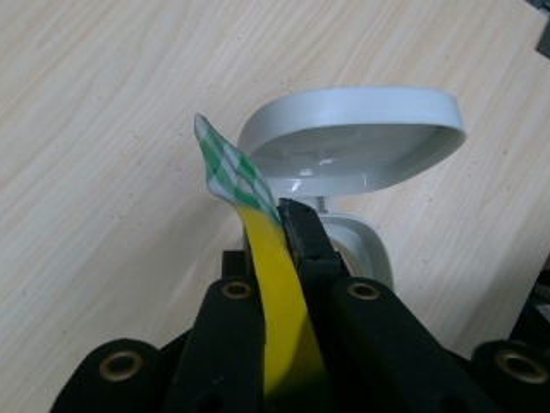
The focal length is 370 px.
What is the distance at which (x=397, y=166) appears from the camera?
160mm

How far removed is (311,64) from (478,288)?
0.221 metres

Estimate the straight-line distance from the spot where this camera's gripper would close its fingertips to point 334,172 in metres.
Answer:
0.068

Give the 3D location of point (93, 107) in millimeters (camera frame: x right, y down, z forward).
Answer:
(-135, -74, 267)

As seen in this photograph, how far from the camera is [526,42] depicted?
35.3 cm

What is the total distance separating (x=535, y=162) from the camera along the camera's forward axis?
333mm

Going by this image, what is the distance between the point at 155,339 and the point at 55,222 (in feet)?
0.350

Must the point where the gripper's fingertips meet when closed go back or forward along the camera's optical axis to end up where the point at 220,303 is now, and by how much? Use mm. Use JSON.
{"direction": "back", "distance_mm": 43}

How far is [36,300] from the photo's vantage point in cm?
23.7

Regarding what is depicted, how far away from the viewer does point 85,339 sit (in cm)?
23.8

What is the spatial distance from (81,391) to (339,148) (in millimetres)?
122

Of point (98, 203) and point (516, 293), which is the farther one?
point (516, 293)

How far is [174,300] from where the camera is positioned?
254 mm

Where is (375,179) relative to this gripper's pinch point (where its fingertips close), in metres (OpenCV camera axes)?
(0.045, -0.019, 0.057)

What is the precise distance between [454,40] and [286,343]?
0.356 meters

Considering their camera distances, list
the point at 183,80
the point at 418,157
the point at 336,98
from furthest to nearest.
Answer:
the point at 183,80, the point at 418,157, the point at 336,98

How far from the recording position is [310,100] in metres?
0.105

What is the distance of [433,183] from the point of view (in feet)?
1.020

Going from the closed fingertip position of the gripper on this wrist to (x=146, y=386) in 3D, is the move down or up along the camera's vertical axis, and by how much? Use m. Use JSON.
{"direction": "down", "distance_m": 0.018}

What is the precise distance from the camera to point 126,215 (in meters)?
0.258

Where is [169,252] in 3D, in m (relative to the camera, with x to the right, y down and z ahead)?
(-0.075, 0.032, 0.260)

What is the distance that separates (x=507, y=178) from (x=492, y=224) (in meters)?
0.044

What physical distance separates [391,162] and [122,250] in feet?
0.614

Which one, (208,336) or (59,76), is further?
(59,76)

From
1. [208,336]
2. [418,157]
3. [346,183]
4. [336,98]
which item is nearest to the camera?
[208,336]

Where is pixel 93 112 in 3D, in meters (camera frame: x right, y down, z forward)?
(-0.135, -0.070, 0.266)

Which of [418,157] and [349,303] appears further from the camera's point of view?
[418,157]
